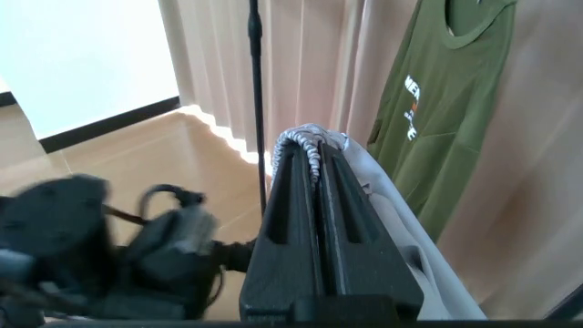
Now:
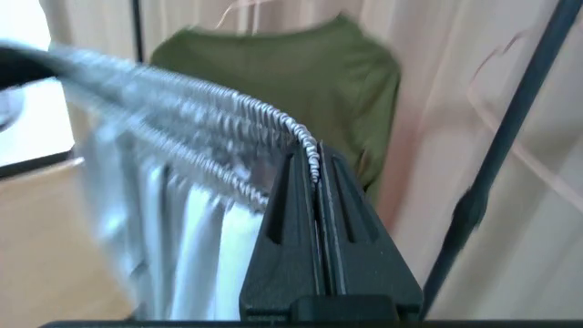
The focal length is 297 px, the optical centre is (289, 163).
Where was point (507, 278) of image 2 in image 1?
out of view
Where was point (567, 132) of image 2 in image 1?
out of view
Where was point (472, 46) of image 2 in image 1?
out of view
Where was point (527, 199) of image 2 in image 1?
out of view
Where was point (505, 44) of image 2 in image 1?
out of view
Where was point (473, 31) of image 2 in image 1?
out of view
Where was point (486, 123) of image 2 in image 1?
out of view
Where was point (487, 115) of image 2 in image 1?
out of view
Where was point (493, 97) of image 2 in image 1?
out of view
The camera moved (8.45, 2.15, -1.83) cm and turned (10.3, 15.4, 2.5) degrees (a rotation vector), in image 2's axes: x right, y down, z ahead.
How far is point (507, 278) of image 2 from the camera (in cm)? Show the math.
Same point in image 1: out of view, so can't triangulate
Estimated depth ≈ 63.1 cm
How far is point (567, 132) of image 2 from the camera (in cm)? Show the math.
Same point in image 1: out of view, so can't triangulate
Estimated depth ≈ 49.2 cm
